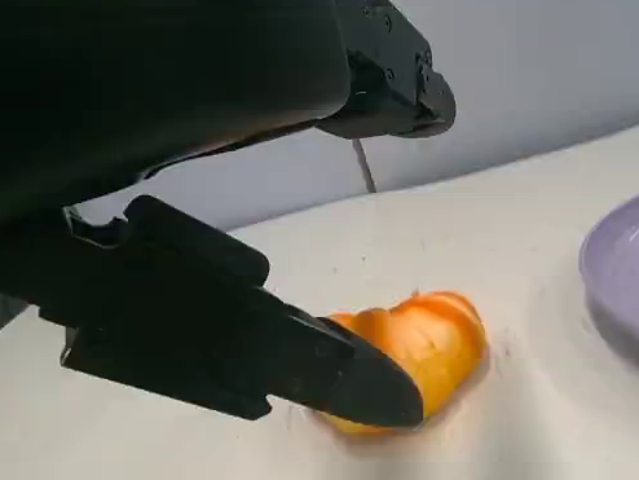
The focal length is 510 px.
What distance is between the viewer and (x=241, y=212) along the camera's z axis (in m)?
0.65

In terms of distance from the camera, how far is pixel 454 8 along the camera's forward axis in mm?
480

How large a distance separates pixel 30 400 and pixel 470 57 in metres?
0.50

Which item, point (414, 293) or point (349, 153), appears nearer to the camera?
point (414, 293)

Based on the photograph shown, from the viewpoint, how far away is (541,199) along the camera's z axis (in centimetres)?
44.2

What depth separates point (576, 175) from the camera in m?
0.46

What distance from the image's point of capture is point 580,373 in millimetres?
249

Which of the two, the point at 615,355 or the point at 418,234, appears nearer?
the point at 615,355

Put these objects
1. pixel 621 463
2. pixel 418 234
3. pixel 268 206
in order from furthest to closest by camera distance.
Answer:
pixel 268 206, pixel 418 234, pixel 621 463

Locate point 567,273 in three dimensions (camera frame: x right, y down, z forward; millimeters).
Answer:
(166, 23, 329)

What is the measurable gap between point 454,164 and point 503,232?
0.17 meters

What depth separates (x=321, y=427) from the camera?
0.28 meters

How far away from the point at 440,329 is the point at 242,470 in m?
0.13

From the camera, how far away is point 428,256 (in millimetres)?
419

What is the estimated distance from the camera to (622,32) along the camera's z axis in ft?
1.54

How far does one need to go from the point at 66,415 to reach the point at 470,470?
30.3 cm

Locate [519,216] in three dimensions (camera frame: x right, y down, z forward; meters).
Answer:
(0.171, -0.020, 0.425)

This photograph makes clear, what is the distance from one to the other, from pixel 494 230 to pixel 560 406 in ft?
0.67

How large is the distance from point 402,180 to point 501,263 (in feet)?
0.78

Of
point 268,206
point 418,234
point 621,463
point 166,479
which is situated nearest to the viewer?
point 621,463

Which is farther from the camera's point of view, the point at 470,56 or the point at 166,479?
the point at 470,56

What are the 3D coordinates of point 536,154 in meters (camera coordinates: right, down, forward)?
(0.237, -0.094, 0.540)

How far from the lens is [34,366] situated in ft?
1.60
